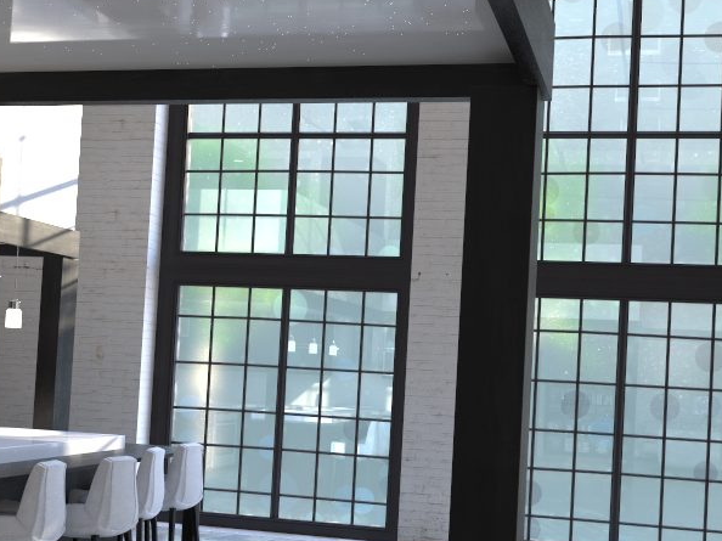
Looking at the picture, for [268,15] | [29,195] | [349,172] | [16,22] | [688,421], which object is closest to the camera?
[268,15]

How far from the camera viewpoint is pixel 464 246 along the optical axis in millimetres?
2539

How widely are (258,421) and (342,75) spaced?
7.31 m

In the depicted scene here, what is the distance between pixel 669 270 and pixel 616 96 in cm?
156

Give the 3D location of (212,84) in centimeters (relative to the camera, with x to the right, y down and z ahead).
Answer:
(-39, -49, 290)

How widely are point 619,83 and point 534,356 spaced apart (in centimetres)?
244

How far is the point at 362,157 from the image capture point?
32.1 feet

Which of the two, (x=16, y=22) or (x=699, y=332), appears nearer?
(x=16, y=22)

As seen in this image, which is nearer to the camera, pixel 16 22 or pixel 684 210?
pixel 16 22

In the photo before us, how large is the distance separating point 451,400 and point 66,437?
3.32 m

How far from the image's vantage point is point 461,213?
9167 mm

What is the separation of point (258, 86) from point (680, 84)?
6982 millimetres

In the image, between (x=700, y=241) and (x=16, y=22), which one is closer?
(x=16, y=22)

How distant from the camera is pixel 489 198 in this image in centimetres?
254

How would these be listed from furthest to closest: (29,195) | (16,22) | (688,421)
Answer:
(688,421) → (29,195) → (16,22)

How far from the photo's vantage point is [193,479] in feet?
23.8

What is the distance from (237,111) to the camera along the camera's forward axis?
10.2 m

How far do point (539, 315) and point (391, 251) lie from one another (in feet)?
4.71

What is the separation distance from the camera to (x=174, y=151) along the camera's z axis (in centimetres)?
1023

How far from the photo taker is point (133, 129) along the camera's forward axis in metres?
10.1

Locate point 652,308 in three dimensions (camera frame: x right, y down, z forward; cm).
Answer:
(244, 32, 897)

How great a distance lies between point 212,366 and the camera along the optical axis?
9.98m

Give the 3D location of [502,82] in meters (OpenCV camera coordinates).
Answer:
(0.35, -0.46, 2.69)
